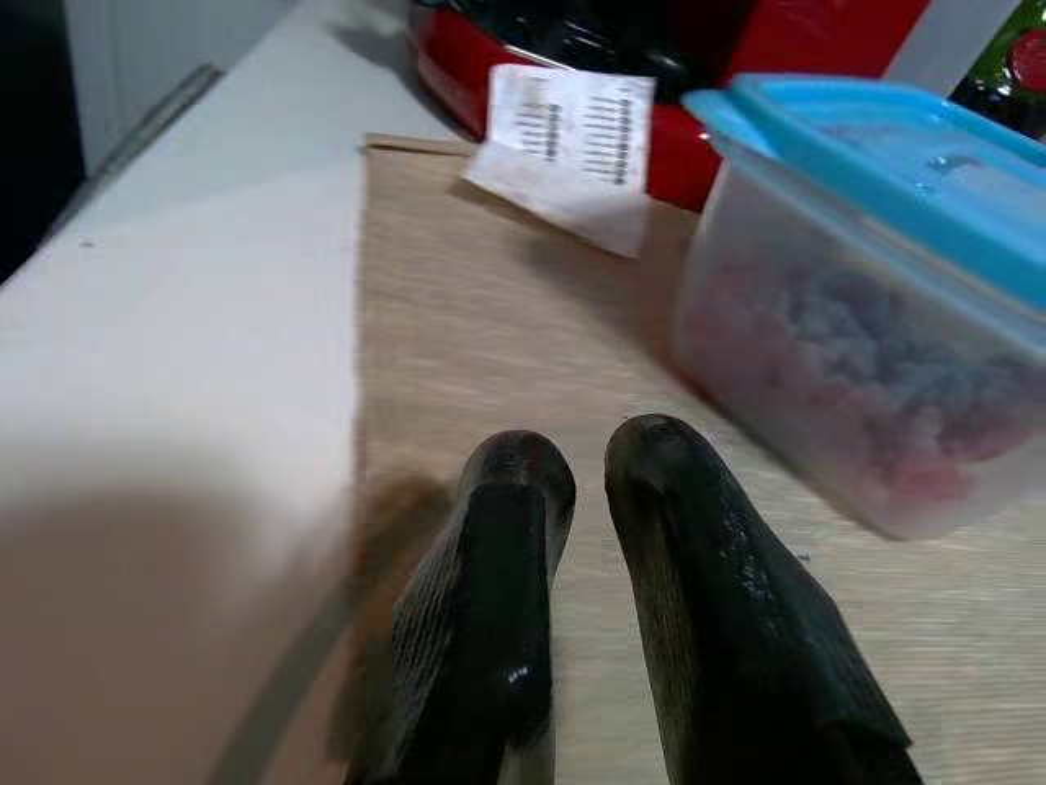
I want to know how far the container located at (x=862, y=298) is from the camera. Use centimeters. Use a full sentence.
Relative to the camera, the container located at (x=862, y=298) sits at a depth of 18.2 centimeters.
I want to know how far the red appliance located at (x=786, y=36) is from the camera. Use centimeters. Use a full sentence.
Relative to the camera, the red appliance located at (x=786, y=36) sits at a depth of 29.8 centimeters.
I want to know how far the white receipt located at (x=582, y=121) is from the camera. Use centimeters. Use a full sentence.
Relative to the camera, the white receipt located at (x=582, y=121) sits at a depth of 29.4 centimeters.
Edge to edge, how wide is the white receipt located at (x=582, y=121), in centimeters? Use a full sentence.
For the white receipt located at (x=582, y=121), the width is 4.0 centimeters.
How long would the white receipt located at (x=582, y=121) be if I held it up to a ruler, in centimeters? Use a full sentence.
In real life, the white receipt located at (x=582, y=121) is about 7.3 centimeters long.
